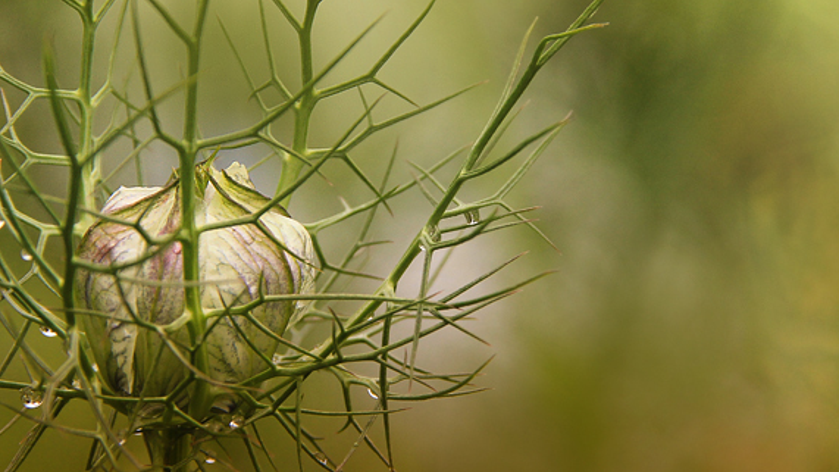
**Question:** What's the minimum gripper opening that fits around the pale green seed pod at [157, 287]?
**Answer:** It's about 1.7 centimetres across.

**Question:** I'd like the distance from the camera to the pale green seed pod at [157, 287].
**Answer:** 6.4 centimetres or so.

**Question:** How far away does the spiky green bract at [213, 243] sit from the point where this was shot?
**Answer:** Somewhere near 6.8 centimetres.

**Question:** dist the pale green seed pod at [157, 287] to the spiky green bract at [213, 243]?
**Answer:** About 0.6 centimetres, straight-line.

